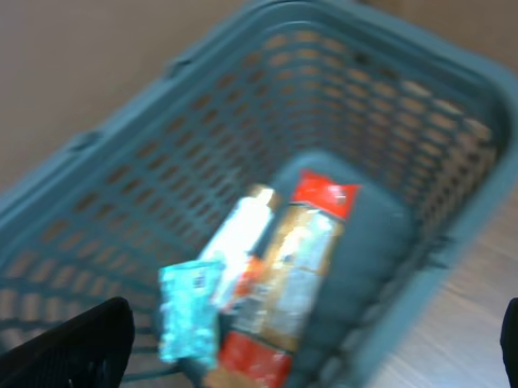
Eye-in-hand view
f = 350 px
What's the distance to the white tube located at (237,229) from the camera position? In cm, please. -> 48.6 cm.
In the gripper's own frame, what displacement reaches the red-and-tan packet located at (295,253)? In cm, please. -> Left: 2.3 cm / down: 21.0 cm / forward: 32.4 cm.
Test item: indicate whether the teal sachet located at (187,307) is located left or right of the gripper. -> Left.
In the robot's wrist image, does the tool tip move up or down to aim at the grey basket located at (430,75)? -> Up.
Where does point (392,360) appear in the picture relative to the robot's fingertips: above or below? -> Below.
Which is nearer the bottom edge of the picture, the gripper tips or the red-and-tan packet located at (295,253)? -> The gripper tips.
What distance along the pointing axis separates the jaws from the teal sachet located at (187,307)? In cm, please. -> 25.3 cm.
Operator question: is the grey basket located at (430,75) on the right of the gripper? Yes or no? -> Yes.
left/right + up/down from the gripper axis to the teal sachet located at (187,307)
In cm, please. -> Left: 15.3 cm / down: 24.1 cm.
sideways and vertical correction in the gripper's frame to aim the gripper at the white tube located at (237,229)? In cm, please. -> Left: 10.3 cm / down: 18.4 cm.
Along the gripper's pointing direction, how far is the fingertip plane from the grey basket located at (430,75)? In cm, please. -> 26.0 cm.
